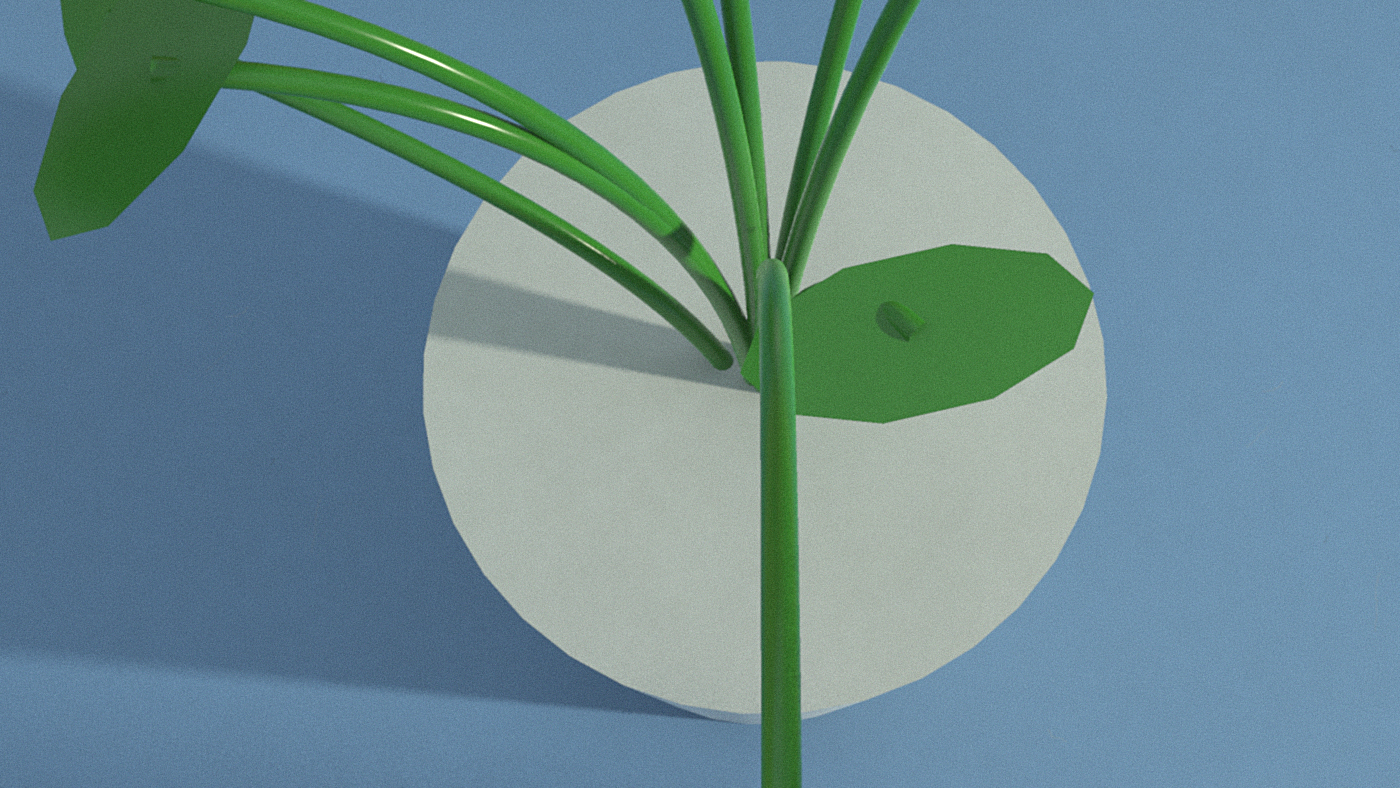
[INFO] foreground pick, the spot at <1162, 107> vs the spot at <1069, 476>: The spot at <1069, 476>.
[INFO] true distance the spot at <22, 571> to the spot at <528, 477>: 16 centimetres.
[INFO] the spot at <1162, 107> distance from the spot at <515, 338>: 20 centimetres.
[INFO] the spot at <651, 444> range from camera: 50 centimetres.
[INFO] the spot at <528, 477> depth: 50 centimetres.
